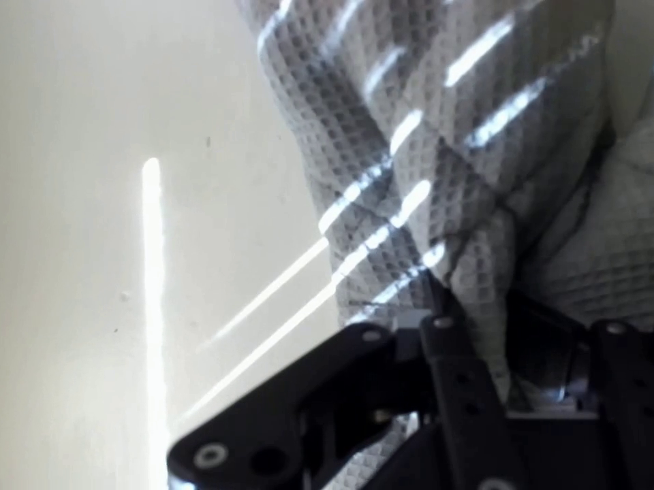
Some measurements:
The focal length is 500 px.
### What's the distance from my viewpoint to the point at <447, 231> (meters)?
Around 0.130 m.

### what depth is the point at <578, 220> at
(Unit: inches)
Around 5.5 in.

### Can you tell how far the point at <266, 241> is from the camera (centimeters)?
Around 20.5 cm.

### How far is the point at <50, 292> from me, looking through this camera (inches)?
Around 9.2 in.

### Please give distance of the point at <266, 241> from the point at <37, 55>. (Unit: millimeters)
Around 130 mm.

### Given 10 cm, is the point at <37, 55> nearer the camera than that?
No.

